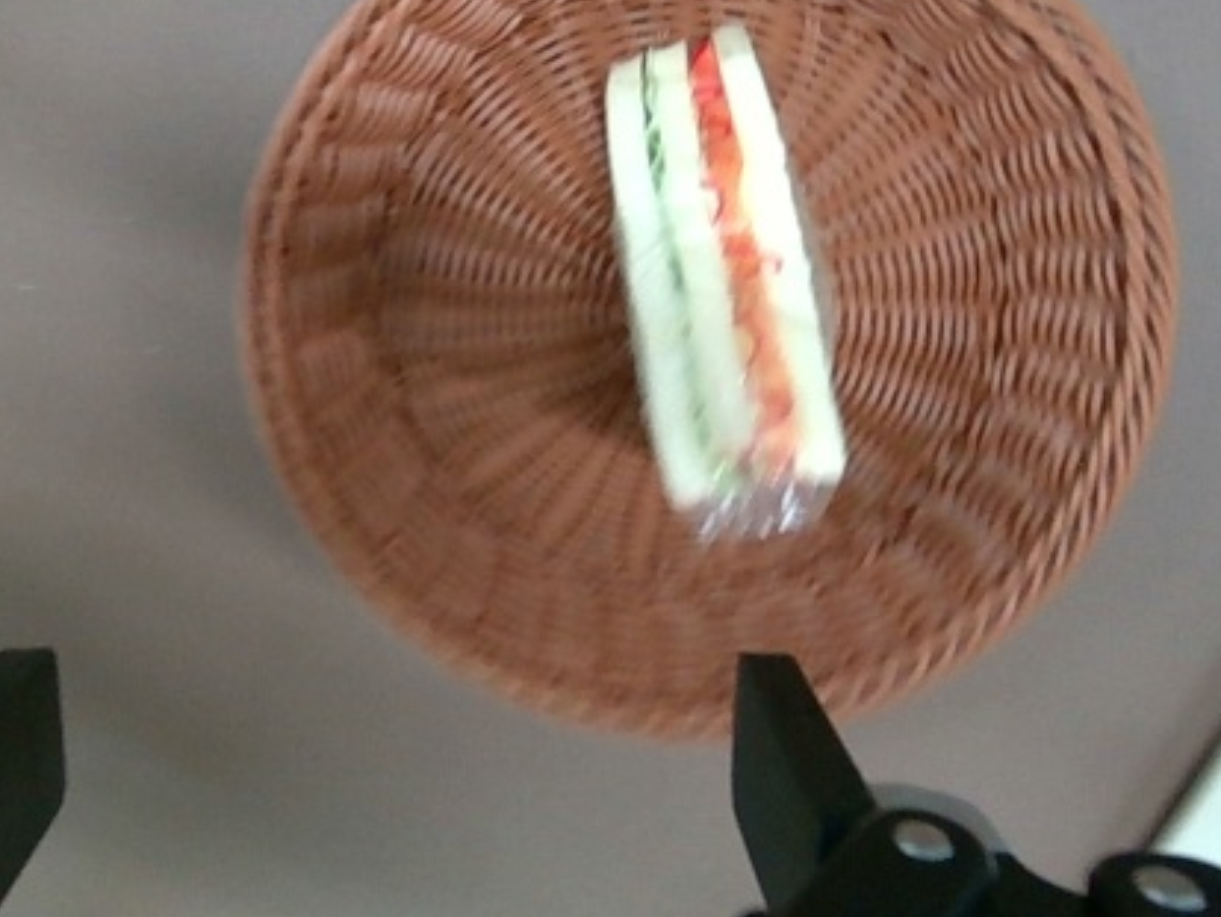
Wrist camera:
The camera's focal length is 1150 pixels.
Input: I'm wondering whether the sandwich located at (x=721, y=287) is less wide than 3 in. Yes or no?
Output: Yes.
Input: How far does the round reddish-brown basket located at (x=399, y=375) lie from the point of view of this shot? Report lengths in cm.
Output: About 41.6 cm.
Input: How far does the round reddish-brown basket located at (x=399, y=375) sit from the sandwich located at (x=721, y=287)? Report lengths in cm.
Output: About 14.3 cm.
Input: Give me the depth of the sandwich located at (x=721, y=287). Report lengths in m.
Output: About 0.314 m.
